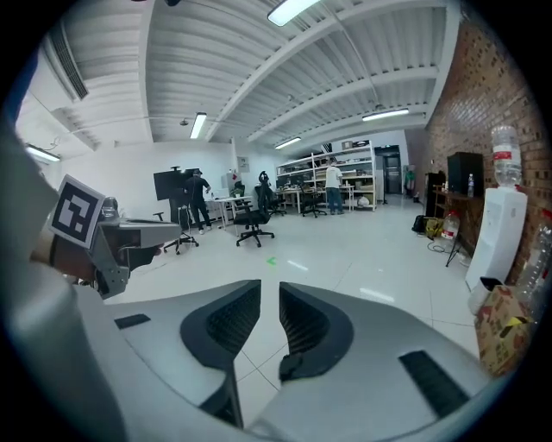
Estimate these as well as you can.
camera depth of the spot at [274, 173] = 217.6 in
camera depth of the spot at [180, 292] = 39.4 in
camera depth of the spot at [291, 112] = 111.2 in
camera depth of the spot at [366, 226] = 87.6 in
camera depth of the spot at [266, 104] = 100.4 in
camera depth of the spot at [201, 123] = 88.3 in
